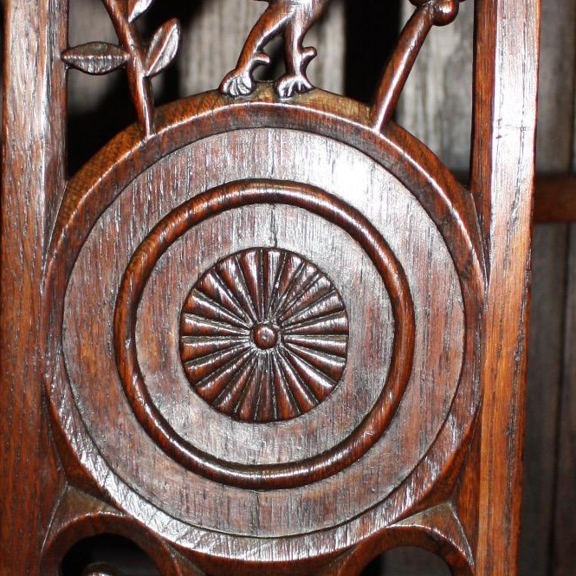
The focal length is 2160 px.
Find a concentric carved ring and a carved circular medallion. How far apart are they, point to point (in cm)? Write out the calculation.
Concentric carved ring: pixel (222, 207), depth ≈ 71.2 cm
Carved circular medallion: pixel (264, 330), depth ≈ 71.4 cm
Gap across the image ≈ 4.3 cm
Depth gap = 71.4 − 71.2 = 0.2 cm
Distance = √(gap across the image² + depth gap²) = √(4.3² + 0.2²) = 4.3 cm
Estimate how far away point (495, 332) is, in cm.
71.3
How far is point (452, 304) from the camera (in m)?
0.714
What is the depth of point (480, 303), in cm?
71.3
